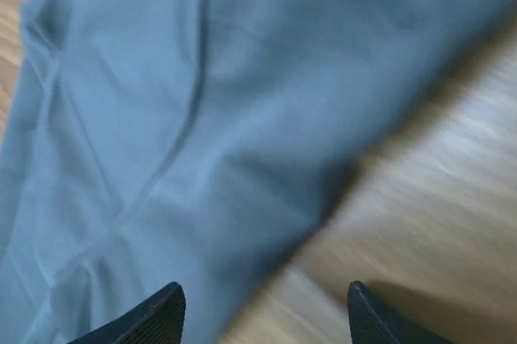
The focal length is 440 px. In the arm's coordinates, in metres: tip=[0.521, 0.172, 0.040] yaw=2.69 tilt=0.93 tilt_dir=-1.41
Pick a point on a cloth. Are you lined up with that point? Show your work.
Cloth: at (197, 106)
Going straight down, the gripper lands at: (299, 278)
Gap right in the picture ≈ -0.036 m
Gap up in the picture ≈ 0.065 m
Picture right, in the arm's axes = (cos(yaw), sin(yaw)) = (cos(2.69), sin(2.69)) = (-0.900, 0.436)
Picture up, in the arm's axes = (-sin(yaw), cos(yaw)) = (-0.436, -0.900)
Move = gap right · picture right + gap up · picture up = -0.036 · (-0.900, 0.436) + 0.065 · (-0.436, -0.900) = (0.004, -0.074) m
Target = tip + move = (0.521, 0.172) + (0.004, -0.074) = (0.525, 0.098) m
Length of the move = √(0.004² + (-0.074)²) = 0.074 m
Lined up (within 0.02 m)? 0.074 ≥ 0.02, so no
